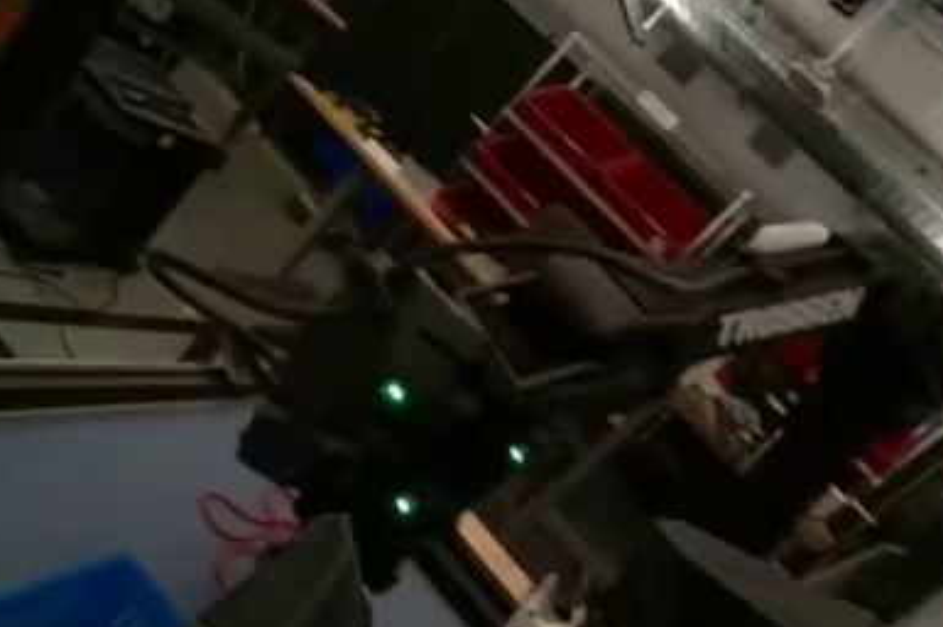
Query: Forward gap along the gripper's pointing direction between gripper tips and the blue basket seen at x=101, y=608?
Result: Close to 19.2 centimetres.
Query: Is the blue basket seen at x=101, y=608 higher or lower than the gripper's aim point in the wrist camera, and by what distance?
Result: You need 13.5 centimetres down.
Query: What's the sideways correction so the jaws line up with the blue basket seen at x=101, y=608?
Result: About 15.4 centimetres left, I think.
